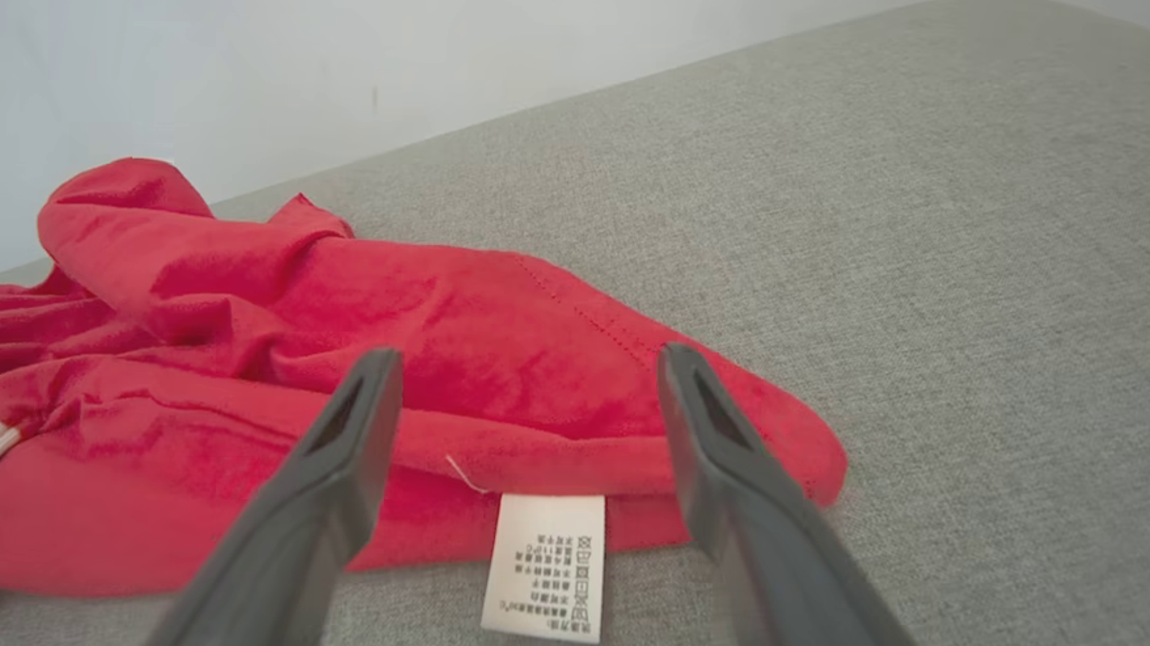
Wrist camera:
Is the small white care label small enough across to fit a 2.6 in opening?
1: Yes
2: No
1
